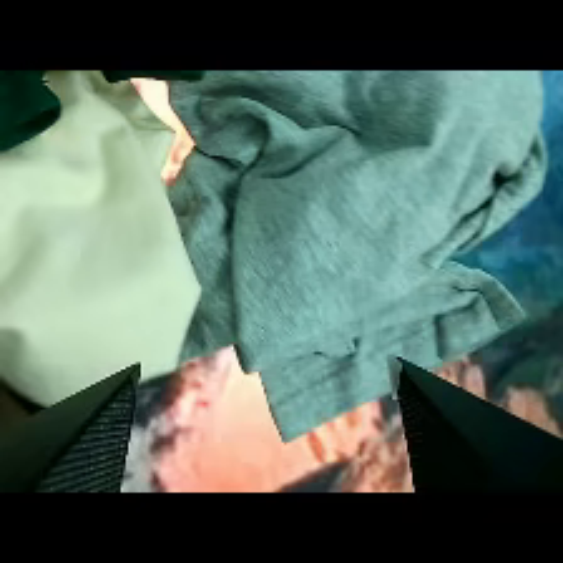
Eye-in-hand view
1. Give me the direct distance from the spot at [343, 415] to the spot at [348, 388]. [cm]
1.5 cm
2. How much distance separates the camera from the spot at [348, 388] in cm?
32.9 cm
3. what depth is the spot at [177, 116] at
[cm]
30.6 cm
